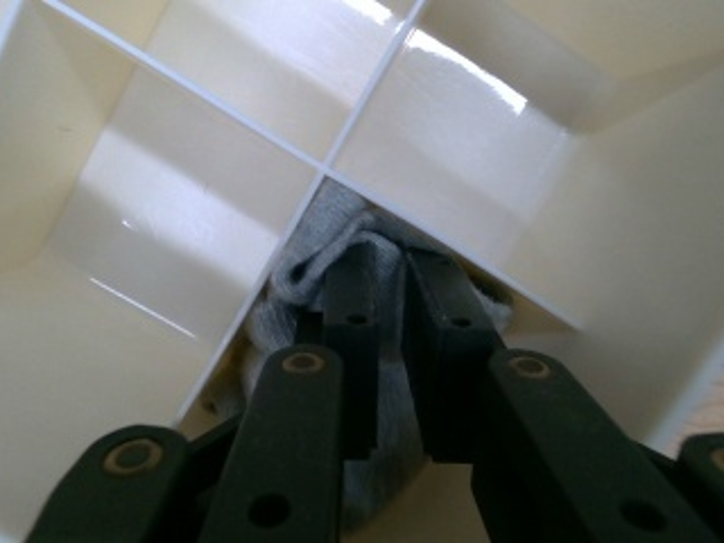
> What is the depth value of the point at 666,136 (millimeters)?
About 105 mm from the camera.
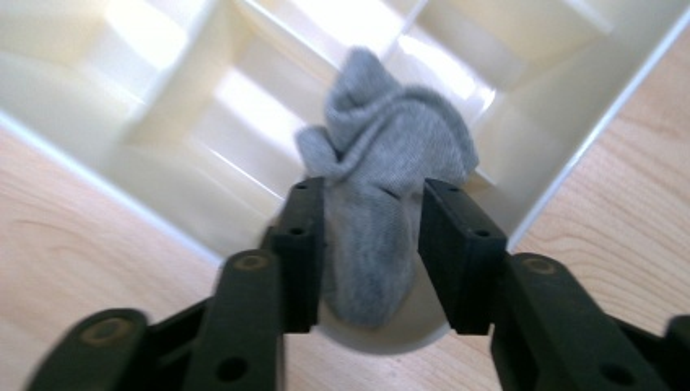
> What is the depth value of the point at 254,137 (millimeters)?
About 167 mm from the camera.
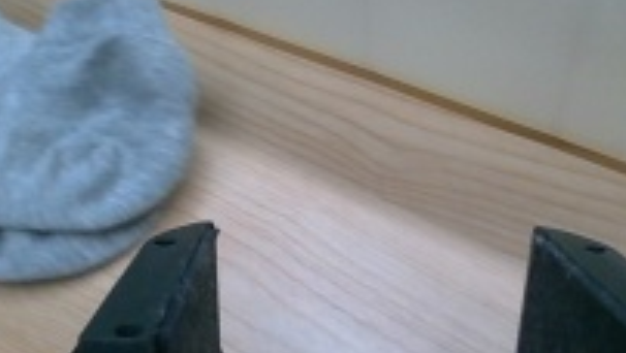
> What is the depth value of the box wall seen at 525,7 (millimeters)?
About 159 mm from the camera.
